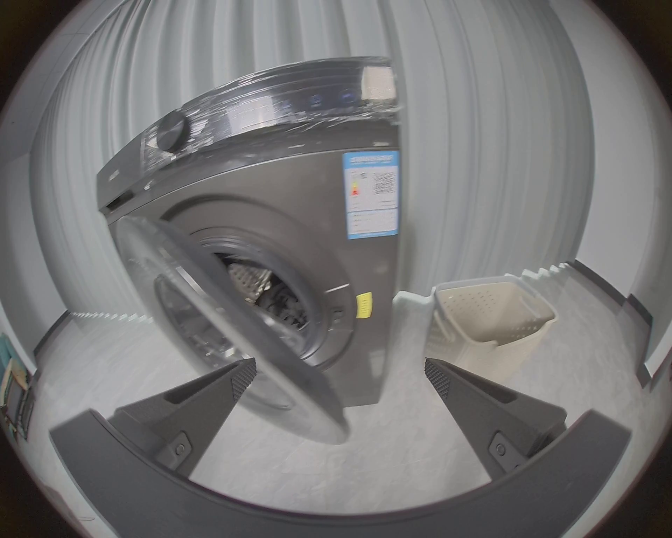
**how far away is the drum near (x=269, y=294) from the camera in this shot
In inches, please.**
Close to 20.3 inches.

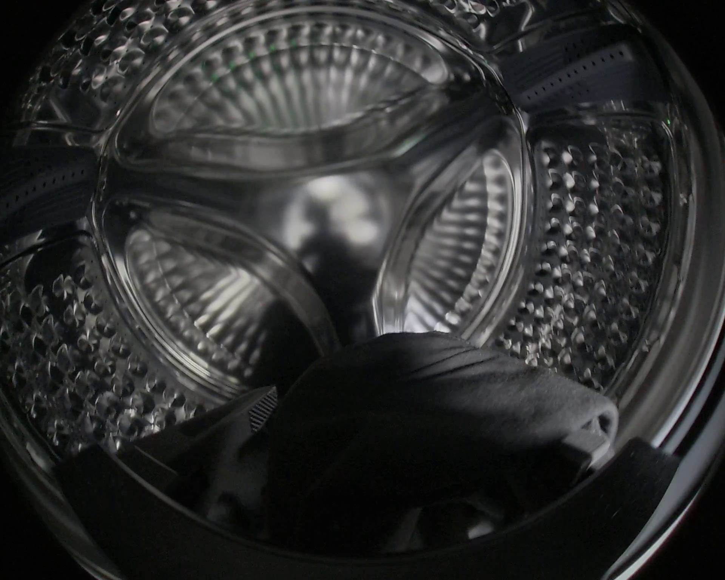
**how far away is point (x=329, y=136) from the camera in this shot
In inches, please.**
Close to 4.5 inches.

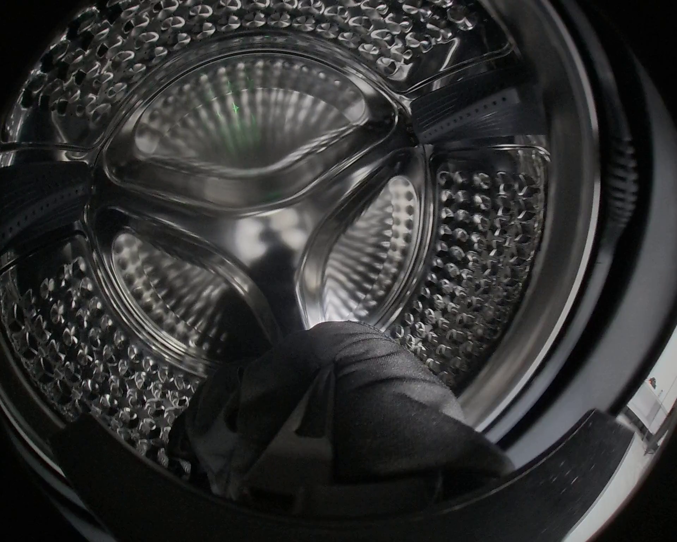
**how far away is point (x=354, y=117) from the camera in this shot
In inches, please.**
Close to 7.2 inches.

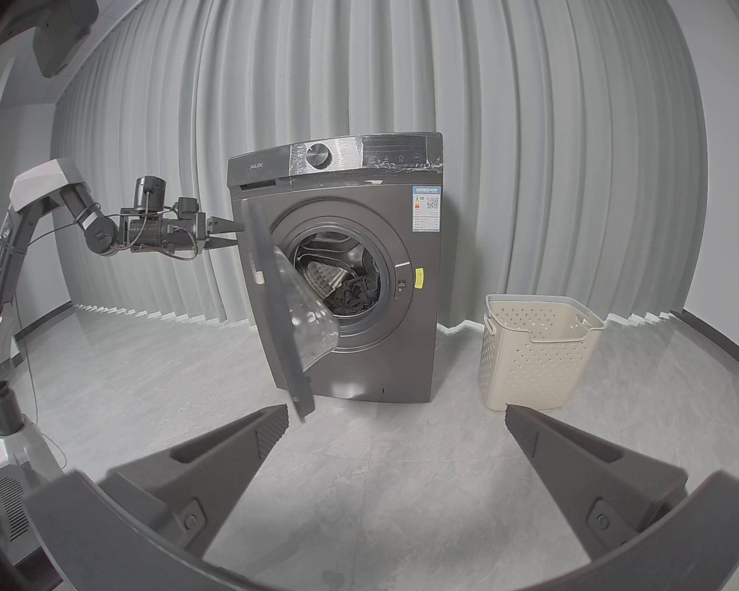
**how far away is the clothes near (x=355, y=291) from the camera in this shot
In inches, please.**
Close to 32.3 inches.

